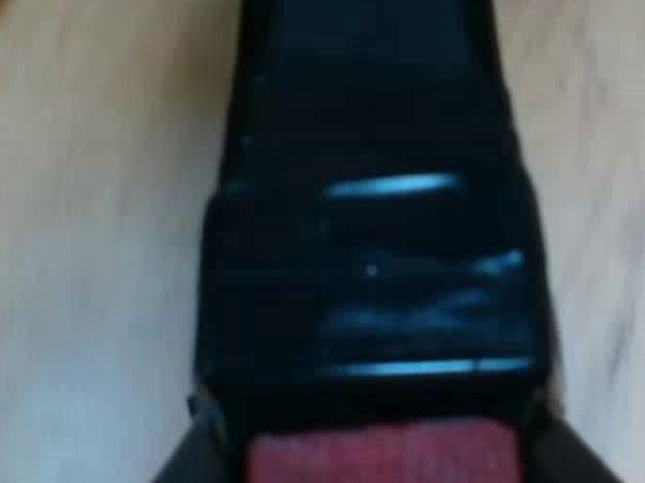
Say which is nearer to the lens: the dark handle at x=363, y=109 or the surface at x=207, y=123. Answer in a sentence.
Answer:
The nearer to the camera, of the dark handle at x=363, y=109 and the surface at x=207, y=123, is the dark handle at x=363, y=109.
